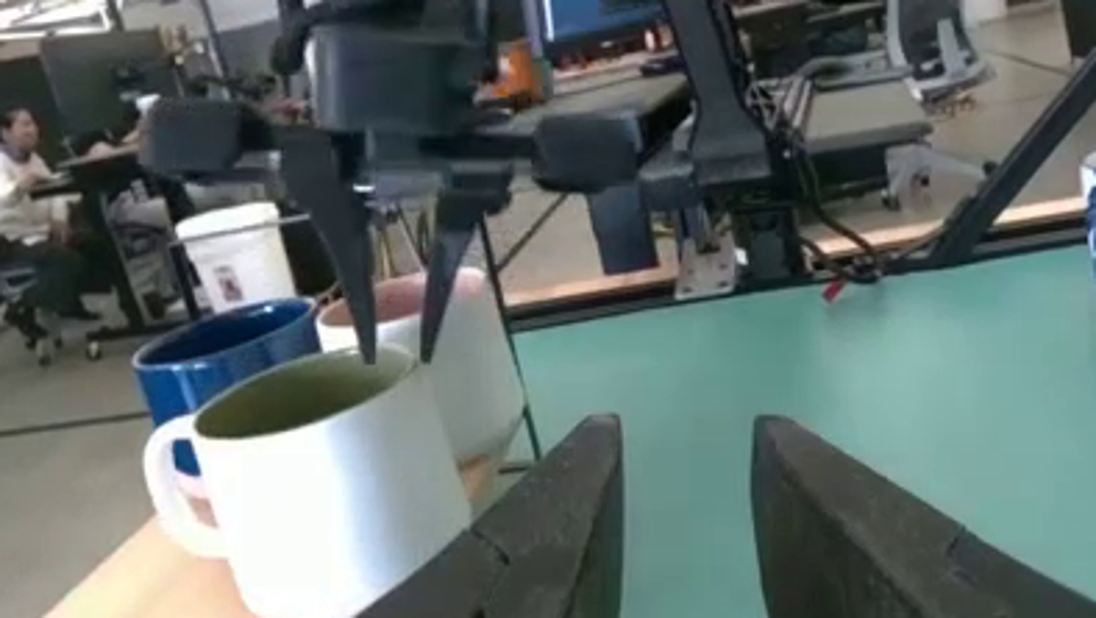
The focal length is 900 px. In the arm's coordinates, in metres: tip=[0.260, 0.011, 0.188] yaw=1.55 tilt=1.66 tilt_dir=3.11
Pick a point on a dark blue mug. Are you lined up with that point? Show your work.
Dark blue mug: pixel (223, 354)
Spot straight below the gripper: below the image
Gap right in the image ≈ -0.233 m
Gap up in the image ≈ 0.353 m
Image right, in the arm's axes = (cos(yaw), sin(yaw)) = (cos(1.55), sin(1.55)) = (0.021, 1.000)
Image up, in the arm's axes = (-sin(yaw), cos(yaw)) = (-1.000, 0.021)
Move = gap right × image right + gap up × image up = -0.233 × (0.021, 1.000) + 0.353 × (-1.000, 0.021) = (-0.358, -0.226) m
Goal = tip + move = (0.260, 0.011) + (-0.358, -0.226) = (-0.098, -0.215) m
Length of the move = √((-0.358)² + (-0.226)²) = 0.423 m
Lined up (within 0.02 m)? 0.423 ≥ 0.02, so no
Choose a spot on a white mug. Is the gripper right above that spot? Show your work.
White mug: pixel (335, 505)
Spot straight below the gripper: below the image
Gap right in the image ≈ -0.136 m
Gap up in the image ≈ 0.209 m
Image right, in the arm's axes = (cos(yaw), sin(yaw)) = (cos(1.55), sin(1.55)) = (0.021, 1.000)
Image up, in the arm's axes = (-sin(yaw), cos(yaw)) = (-1.000, 0.021)
Move = gap right × image right + gap up × image up = -0.136 × (0.021, 1.000) + 0.209 × (-1.000, 0.021) = (-0.212, -0.132) m
Goal = tip + move = (0.260, 0.011) + (-0.212, -0.132) = (0.048, -0.121) m
Length of the move = √((-0.212)² + (-0.132)²) = 0.250 m
Lined up (within 0.02 m)? 0.250 ≥ 0.02, so no
